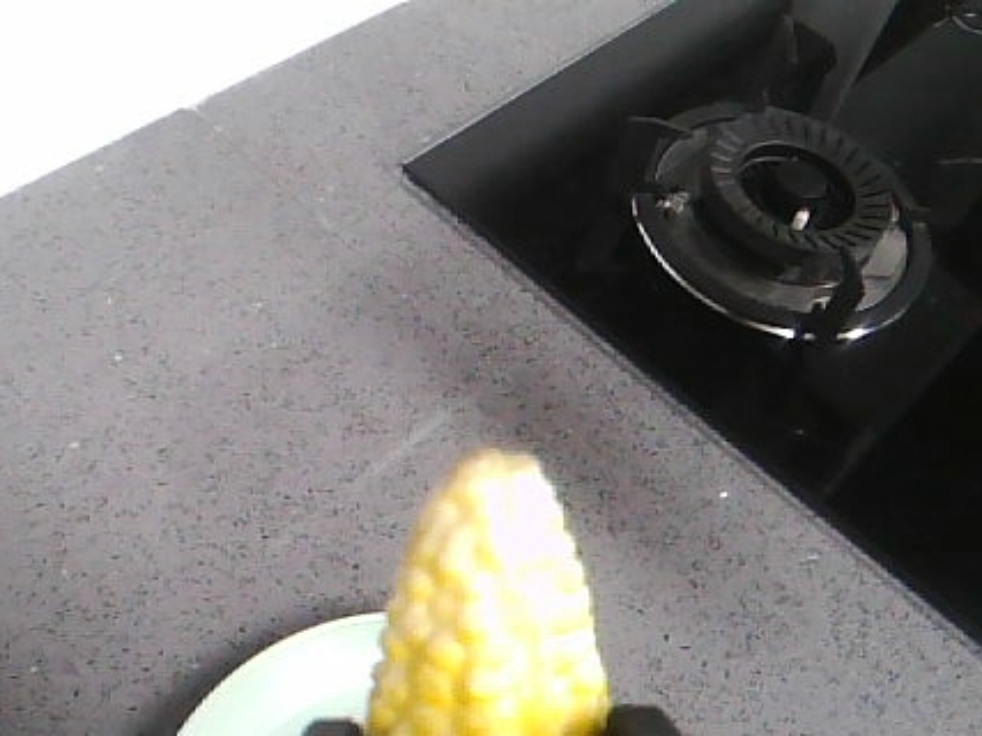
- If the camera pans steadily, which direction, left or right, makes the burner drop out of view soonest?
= left
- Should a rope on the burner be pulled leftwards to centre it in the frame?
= yes
